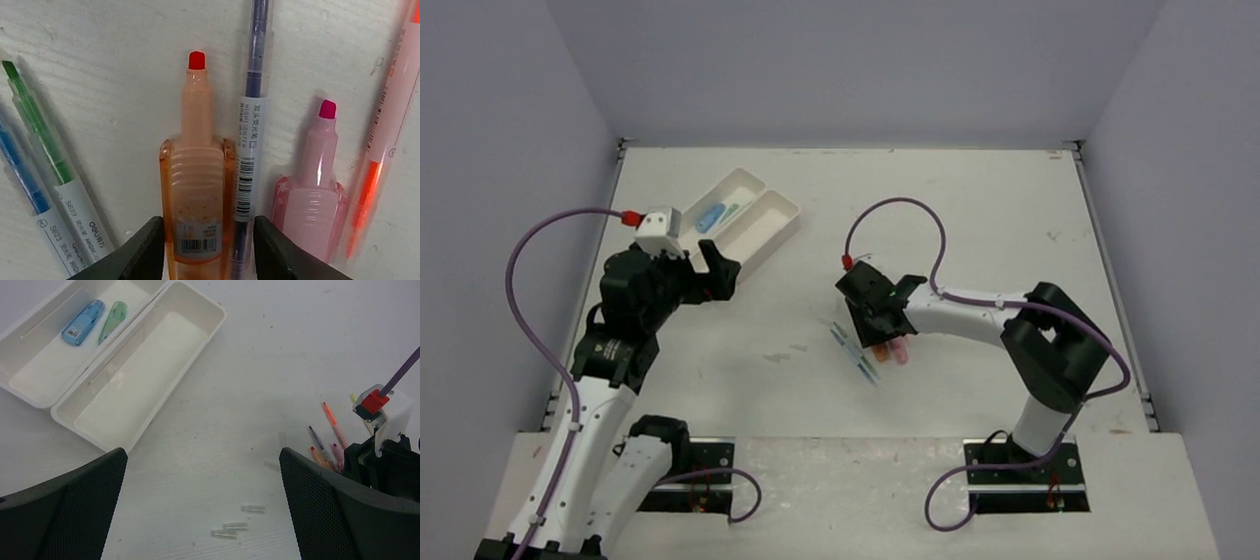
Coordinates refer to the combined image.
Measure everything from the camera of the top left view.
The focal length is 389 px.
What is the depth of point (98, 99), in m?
0.135
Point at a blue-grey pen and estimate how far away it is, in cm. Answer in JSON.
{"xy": [251, 77], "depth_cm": 13.2}
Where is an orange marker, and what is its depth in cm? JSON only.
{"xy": [195, 215], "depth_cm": 13.8}
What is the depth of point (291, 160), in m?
0.147
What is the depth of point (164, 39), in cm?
12.8
